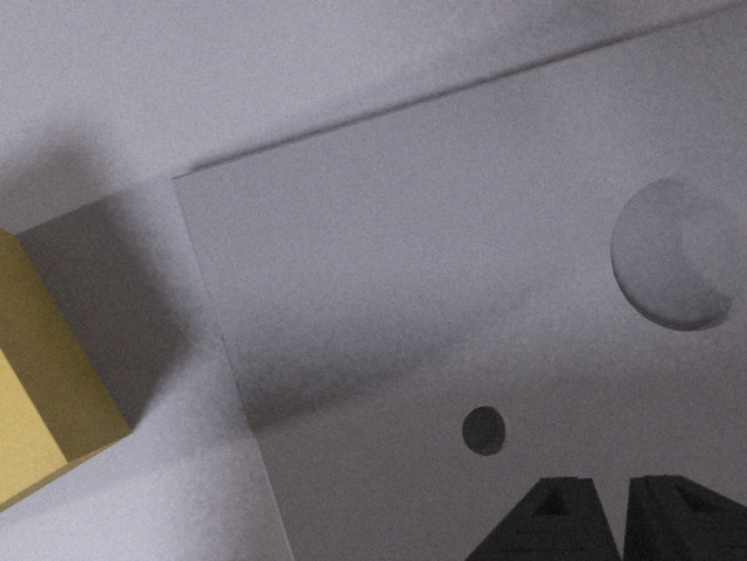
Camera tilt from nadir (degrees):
7
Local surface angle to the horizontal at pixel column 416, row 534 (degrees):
0
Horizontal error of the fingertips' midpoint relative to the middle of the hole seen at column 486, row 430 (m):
0.011
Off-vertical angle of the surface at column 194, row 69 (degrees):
90
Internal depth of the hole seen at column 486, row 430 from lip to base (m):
0.009
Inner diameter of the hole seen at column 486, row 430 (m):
0.008
